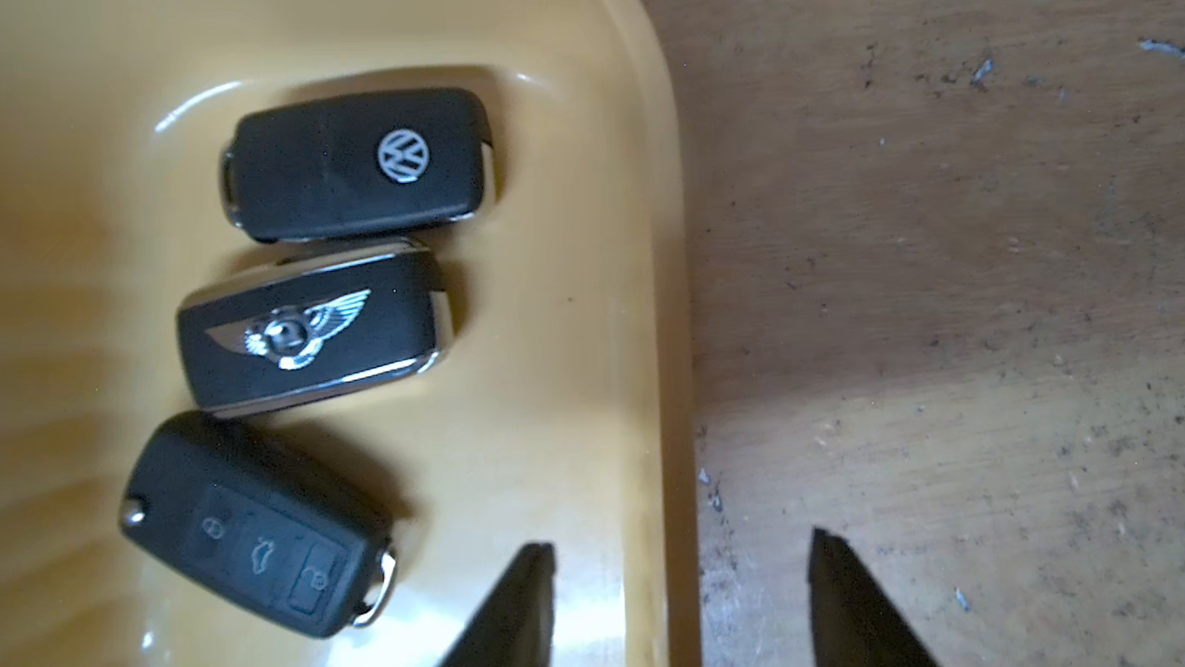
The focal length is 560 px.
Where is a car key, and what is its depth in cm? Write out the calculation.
Position in the image: (236, 508)
Edges: (139, 457), (387, 595)
Size in pixels = √((387 − 139)² + (595 − 457)²) = 284 px
Real size ≈ 6.8 cm
Distance = focal length × real size / size in pixels = 560 × 6.8 / 284 = 13.4 cm
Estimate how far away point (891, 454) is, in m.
0.157
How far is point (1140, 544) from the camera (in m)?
0.158
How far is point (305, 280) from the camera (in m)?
0.134
